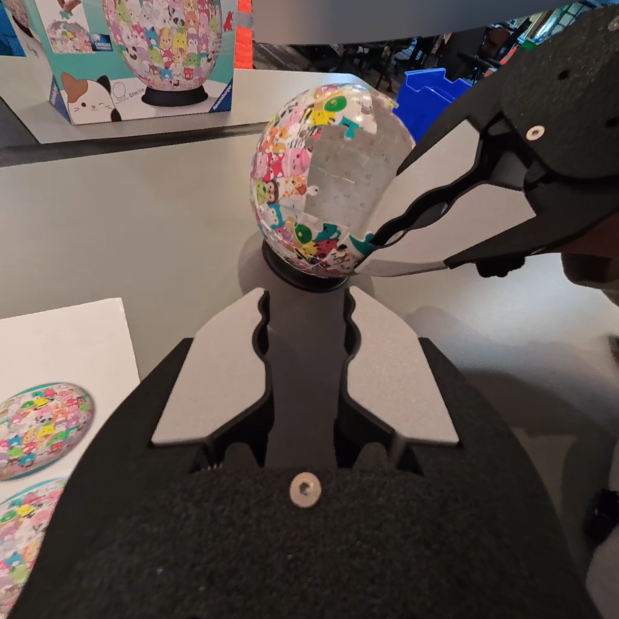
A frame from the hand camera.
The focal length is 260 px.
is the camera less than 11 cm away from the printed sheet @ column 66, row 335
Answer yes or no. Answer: No
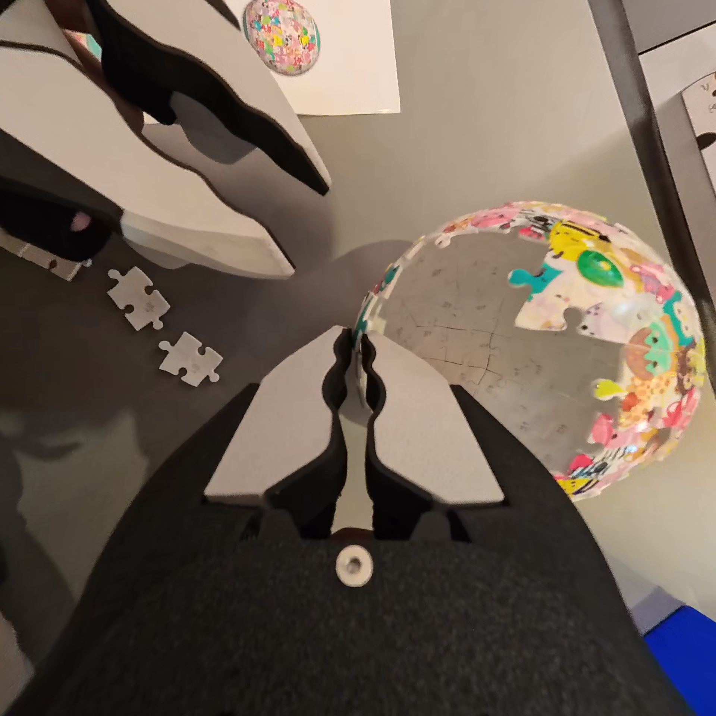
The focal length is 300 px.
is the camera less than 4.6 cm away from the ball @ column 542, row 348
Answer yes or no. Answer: No
